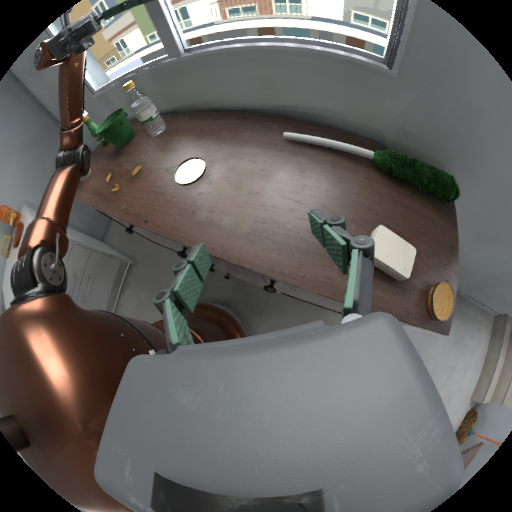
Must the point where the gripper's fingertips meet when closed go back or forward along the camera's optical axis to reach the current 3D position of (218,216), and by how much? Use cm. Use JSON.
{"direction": "forward", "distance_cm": 18.1}

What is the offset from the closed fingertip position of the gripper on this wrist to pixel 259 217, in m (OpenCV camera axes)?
(0.005, -0.059, 0.170)

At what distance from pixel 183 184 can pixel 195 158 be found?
81 millimetres

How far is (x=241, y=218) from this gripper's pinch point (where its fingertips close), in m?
0.186

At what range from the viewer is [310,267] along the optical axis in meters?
0.307

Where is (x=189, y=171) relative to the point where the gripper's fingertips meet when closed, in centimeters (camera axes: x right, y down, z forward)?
(-15.8, -18.8, 22.1)

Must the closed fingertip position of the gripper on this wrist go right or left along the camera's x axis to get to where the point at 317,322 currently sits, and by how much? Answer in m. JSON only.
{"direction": "right", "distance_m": 0.017}

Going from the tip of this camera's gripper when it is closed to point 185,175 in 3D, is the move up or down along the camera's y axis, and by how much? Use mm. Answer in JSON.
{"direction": "up", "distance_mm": 177}

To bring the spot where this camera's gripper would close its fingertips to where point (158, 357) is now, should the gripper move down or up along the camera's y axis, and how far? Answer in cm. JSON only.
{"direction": "down", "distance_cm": 4.6}

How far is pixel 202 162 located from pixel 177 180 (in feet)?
0.239

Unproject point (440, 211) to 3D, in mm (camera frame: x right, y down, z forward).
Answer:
(461, -111, 294)

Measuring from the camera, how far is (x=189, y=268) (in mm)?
144

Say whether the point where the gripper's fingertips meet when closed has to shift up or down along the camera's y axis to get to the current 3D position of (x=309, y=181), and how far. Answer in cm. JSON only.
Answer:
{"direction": "up", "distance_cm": 13.9}

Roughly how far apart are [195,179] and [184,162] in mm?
81

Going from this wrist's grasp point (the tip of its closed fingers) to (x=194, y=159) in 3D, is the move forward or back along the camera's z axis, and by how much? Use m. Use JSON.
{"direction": "forward", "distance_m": 0.230}

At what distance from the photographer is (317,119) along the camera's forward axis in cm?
38.9

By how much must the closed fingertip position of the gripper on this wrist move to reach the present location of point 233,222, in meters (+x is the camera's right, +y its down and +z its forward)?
(-0.043, -0.051, 0.174)

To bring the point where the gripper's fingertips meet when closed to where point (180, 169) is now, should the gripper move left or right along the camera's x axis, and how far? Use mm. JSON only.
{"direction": "left", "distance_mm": 186}

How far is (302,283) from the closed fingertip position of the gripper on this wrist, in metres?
0.163

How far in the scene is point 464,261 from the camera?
21.05 inches
